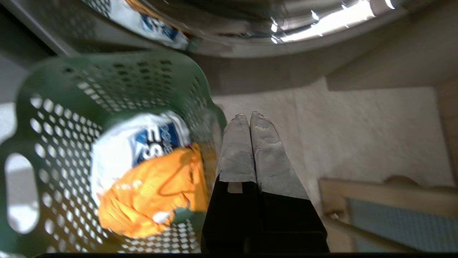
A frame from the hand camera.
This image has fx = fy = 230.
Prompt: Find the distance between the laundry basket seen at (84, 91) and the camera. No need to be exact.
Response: That's 0.46 m.

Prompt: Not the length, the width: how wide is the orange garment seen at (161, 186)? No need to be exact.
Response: Roughly 0.25 m.

